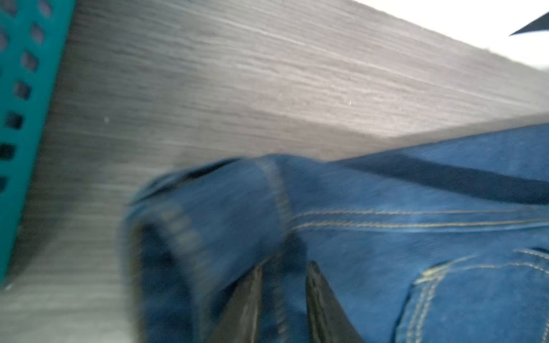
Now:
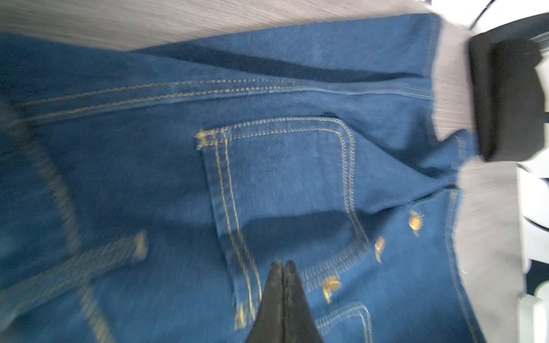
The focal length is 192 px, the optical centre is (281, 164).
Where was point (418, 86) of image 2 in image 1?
out of view
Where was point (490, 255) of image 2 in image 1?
out of view
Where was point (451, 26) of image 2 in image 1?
out of view
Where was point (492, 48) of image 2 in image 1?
out of view
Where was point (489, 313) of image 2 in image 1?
out of view
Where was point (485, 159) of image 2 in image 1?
out of view
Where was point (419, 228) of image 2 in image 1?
out of view
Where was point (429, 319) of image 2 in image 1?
out of view
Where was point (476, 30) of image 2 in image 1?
out of view
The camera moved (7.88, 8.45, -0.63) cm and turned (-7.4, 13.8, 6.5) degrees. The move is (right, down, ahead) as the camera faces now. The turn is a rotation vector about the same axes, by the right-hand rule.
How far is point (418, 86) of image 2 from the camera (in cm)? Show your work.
Same point in image 1: out of view, so can't triangulate
Depth ≈ 23.6 cm
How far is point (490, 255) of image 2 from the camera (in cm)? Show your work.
Same point in image 1: out of view, so can't triangulate
Depth ≈ 35.9 cm
